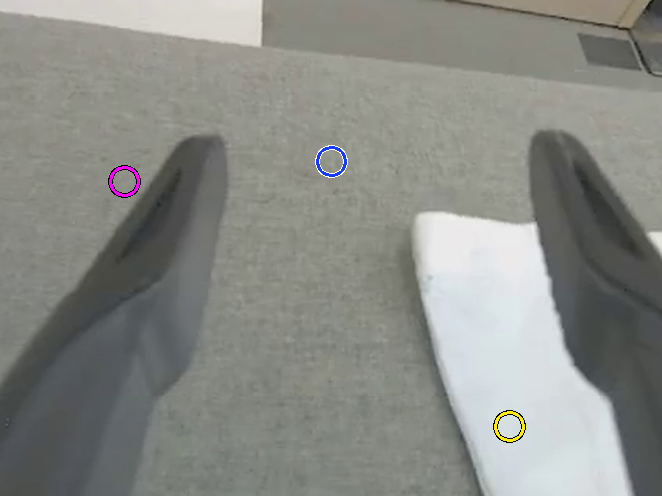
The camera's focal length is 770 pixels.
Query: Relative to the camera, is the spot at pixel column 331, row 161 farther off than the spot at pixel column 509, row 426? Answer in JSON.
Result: {"estimate": true}
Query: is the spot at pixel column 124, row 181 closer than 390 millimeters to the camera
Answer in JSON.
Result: {"estimate": true}
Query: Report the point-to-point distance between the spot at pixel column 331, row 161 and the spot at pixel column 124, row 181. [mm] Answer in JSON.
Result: {"estimate_mm": 66}
